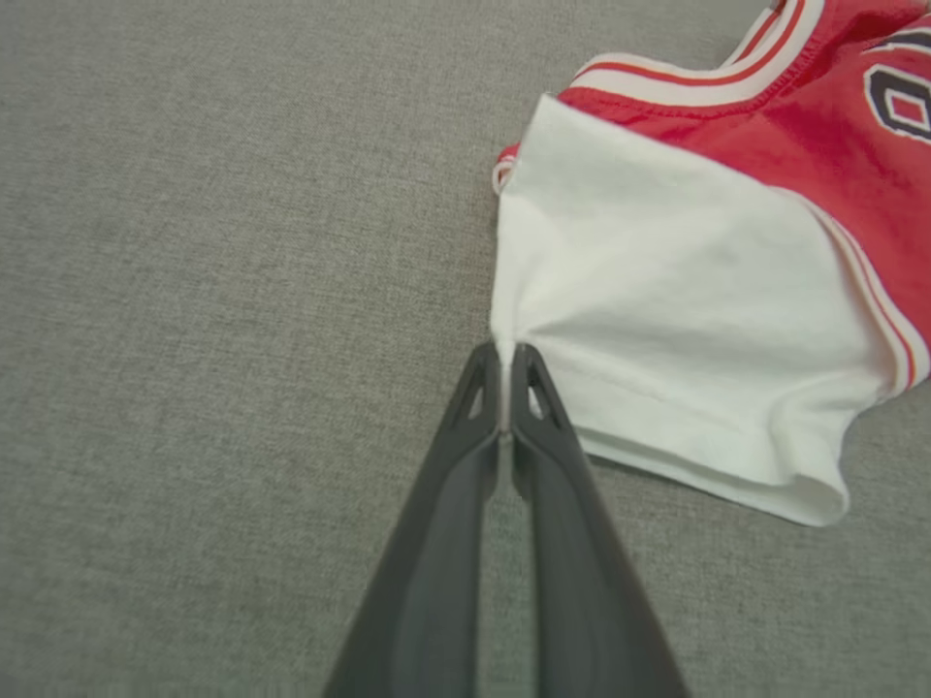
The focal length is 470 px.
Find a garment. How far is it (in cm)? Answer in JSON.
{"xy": [902, 124], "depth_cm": 16.2}
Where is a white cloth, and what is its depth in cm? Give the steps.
Position in the image: (678, 294)
Edge pixels: (630, 465), (742, 176)
Size in pixels = sqrt((742 - 630)^2 + (465 - 176)^2) = 310 px
Physical size ≈ 8.5 cm
Distance from the camera = focal length * physical size / size in pixels = 470 * 8.5 / 310 = 12.9 cm
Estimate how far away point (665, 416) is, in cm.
13.1
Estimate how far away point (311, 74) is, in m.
0.184
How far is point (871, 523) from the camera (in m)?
0.132
